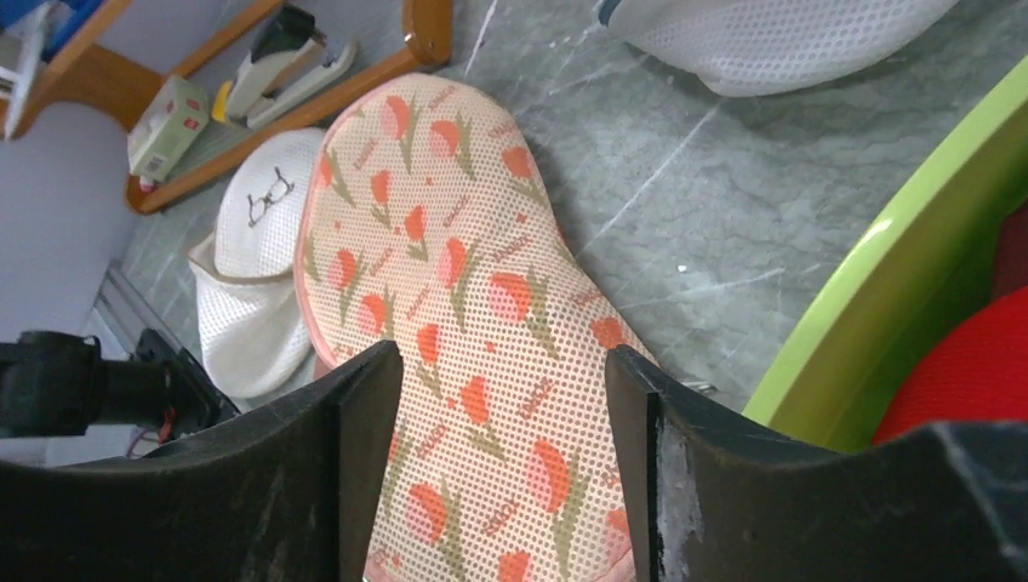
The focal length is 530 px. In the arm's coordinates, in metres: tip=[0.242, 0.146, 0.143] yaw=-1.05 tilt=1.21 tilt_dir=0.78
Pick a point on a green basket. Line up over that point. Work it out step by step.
Green basket: at (908, 284)
Going straight down, the gripper lands at: (668, 387)
Error right in the image ≈ 0.100 m
Error up in the image ≈ 0.024 m
Image right, in the arm's axes = (cos(yaw), sin(yaw)) = (cos(-1.05), sin(-1.05)) = (0.498, -0.867)
Image up, in the arm's axes = (-sin(yaw), cos(yaw)) = (0.867, 0.498)
Move = error right × image right + error up × image up = 0.100 × (0.498, -0.867) + 0.024 × (0.867, 0.498) = (0.071, -0.075) m
New position = tip + move = (0.242, 0.146) + (0.071, -0.075) = (0.313, 0.071) m
Distance to move = √(0.071² + (-0.075)²) = 0.103 m
Lined up to begin with (within 0.02 m)? 0.103 ≥ 0.02, so no
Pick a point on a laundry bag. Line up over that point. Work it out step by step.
Laundry bag: at (255, 344)
Going straight down, the gripper lands at: (668, 387)
Error right in the image ≈ -0.331 m
Error up in the image ≈ 0.046 m
Image right, in the arm's axes = (cos(yaw), sin(yaw)) = (cos(-1.05), sin(-1.05)) = (0.498, -0.867)
Image up, in the arm's axes = (-sin(yaw), cos(yaw)) = (0.867, 0.498)
Move = error right × image right + error up × image up = -0.331 × (0.498, -0.867) + 0.046 × (0.867, 0.498) = (-0.125, 0.310) m
New position = tip + move = (0.242, 0.146) + (-0.125, 0.310) = (0.117, 0.456) m
Distance to move = √((-0.125)² + 0.310²) = 0.334 m
Lined up to begin with (within 0.02 m)? 0.334 ≥ 0.02, so no
